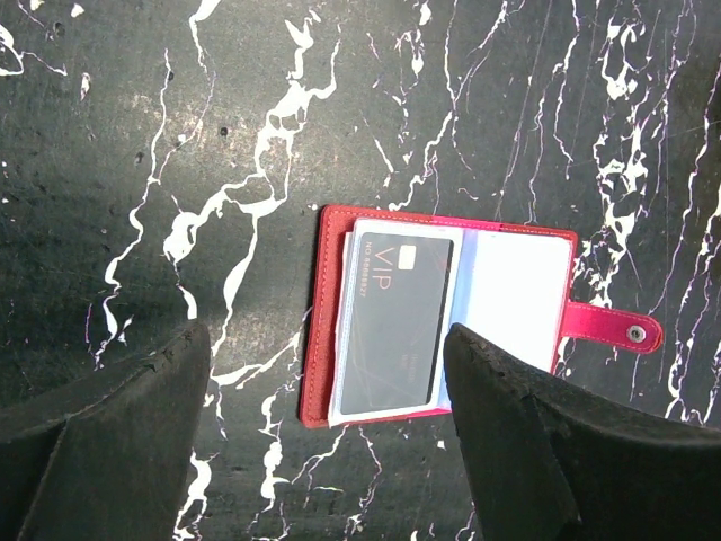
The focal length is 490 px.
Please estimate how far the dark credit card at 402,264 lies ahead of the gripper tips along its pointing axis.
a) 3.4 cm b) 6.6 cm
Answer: b
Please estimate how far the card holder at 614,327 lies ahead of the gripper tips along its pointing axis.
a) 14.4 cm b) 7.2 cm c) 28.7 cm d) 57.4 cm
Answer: b
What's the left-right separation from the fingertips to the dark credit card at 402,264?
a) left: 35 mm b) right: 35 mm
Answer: b
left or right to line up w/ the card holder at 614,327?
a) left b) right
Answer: b
